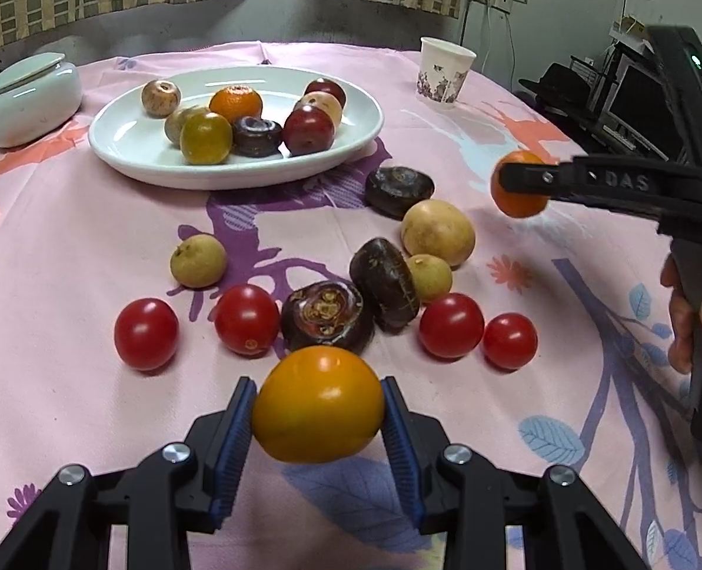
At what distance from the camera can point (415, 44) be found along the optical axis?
99.1cm

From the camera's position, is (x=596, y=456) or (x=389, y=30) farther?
(x=389, y=30)

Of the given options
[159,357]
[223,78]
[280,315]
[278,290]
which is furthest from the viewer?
[223,78]

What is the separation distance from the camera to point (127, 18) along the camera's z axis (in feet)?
2.09

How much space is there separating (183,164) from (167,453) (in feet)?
0.76

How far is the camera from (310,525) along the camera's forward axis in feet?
0.37

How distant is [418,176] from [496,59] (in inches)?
49.51

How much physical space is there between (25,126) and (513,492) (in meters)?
0.47

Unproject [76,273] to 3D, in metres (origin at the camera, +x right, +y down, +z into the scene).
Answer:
(-0.156, -0.007, 0.163)

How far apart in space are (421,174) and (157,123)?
245 millimetres

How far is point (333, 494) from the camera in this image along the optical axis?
122 millimetres

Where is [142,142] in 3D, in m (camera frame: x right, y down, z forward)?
(-0.175, -0.124, 0.255)

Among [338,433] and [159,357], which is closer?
[338,433]

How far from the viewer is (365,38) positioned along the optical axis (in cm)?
94.1

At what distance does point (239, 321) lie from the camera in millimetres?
144

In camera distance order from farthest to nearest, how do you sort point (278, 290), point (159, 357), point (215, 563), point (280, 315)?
1. point (278, 290)
2. point (280, 315)
3. point (159, 357)
4. point (215, 563)

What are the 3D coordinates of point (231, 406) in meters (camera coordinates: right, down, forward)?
(-0.033, 0.034, 0.093)

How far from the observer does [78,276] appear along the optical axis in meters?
0.16

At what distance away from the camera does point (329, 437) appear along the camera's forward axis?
3.70 inches

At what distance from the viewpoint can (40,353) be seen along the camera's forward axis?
12.7 centimetres

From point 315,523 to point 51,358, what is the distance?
0.14 metres

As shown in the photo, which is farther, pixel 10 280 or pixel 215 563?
pixel 10 280

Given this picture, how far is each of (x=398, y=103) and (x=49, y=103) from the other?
405 mm
